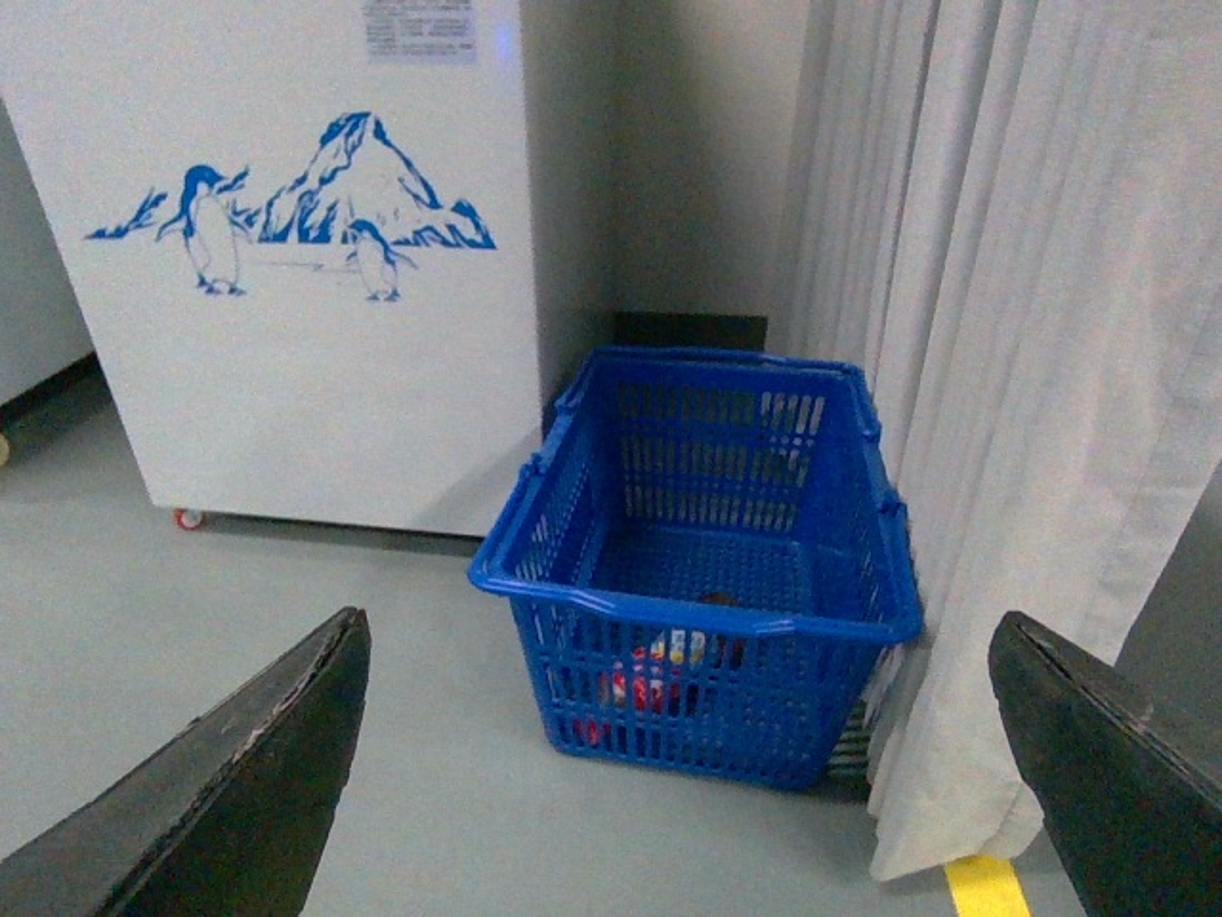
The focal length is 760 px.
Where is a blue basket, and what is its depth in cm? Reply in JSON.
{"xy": [697, 545], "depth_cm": 94.2}
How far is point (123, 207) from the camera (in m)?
0.72
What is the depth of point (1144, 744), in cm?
7.4
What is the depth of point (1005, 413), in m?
0.41
